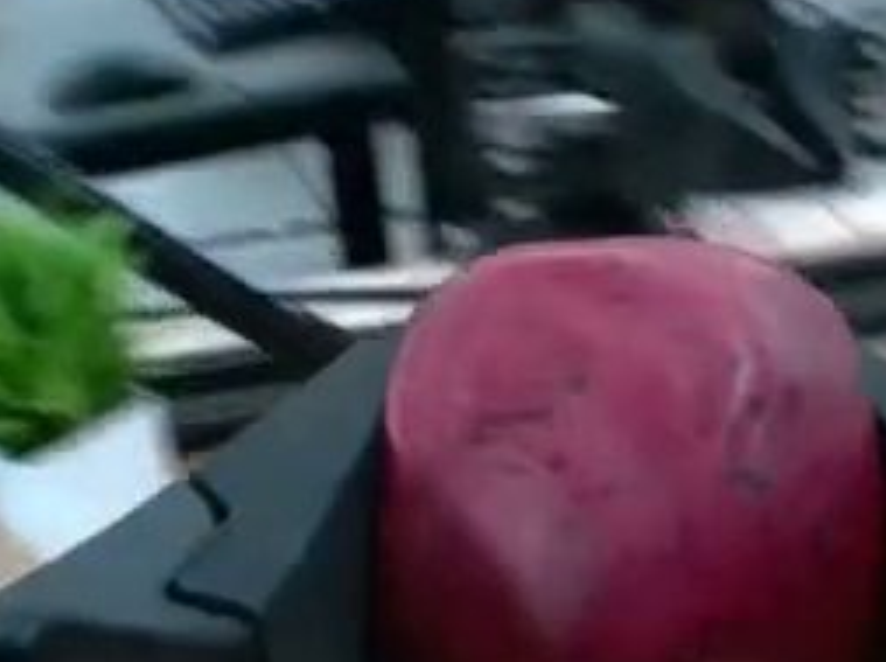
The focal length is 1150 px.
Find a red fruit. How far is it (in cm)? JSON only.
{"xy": [632, 541], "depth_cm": 7.8}
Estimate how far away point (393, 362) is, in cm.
9.8
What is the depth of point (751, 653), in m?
0.079
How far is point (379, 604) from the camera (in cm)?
8.5
